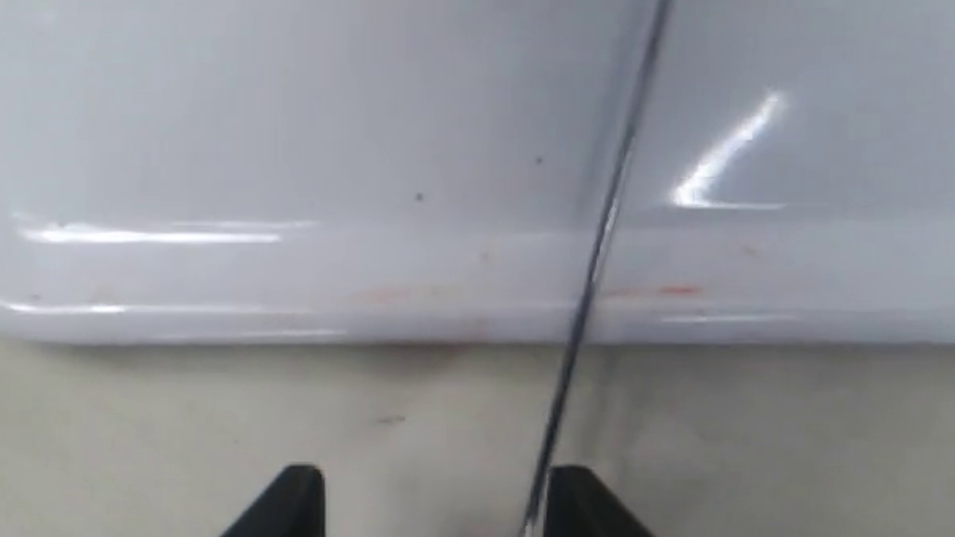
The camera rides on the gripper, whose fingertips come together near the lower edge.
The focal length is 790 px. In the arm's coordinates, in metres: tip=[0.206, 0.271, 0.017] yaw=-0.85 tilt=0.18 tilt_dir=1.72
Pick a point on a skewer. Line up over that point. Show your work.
Skewer: at (571, 346)
Spot straight below the gripper: (457, 451)
Error right in the picture ≈ 0.019 m
Error up in the picture ≈ 0.022 m
Picture right, in the arm's axes = (cos(yaw), sin(yaw)) = (cos(-0.85), sin(-0.85)) = (0.660, -0.751)
Picture up, in the arm's axes = (-sin(yaw), cos(yaw)) = (0.751, 0.660)
Move = error right × picture right + error up × picture up = 0.019 × (0.660, -0.751) + 0.022 × (0.751, 0.660) = (0.029, 0.000) m
Goal = tip + move = (0.206, 0.271) + (0.029, 0.000) = (0.235, 0.271) m
Length of the move = √(0.029² + 0.000²) = 0.029 m
Lined up before the move (within 0.02 m)? 0.029 ≥ 0.02, so no
